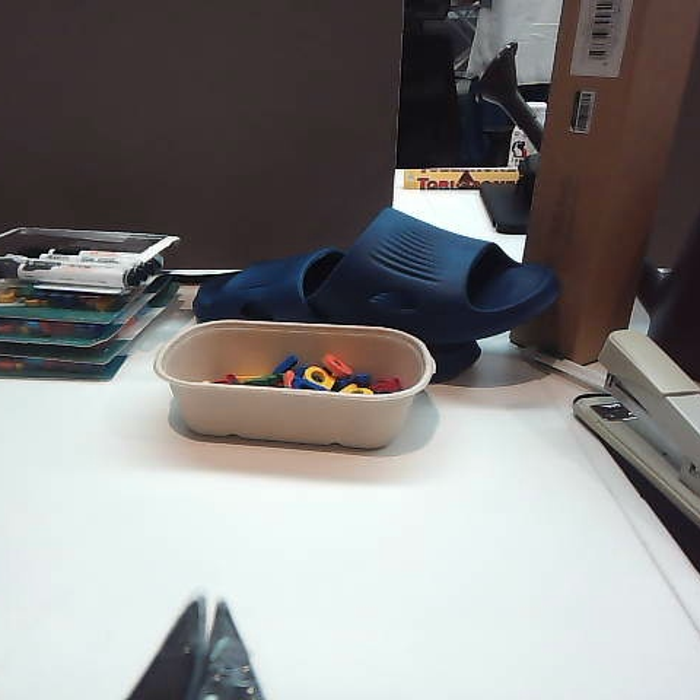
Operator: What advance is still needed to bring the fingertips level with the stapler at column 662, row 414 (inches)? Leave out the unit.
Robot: 10.2
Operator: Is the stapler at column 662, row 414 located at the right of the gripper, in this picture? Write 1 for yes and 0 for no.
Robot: 1
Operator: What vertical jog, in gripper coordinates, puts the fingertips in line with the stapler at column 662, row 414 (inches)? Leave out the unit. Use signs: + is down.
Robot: 6.2
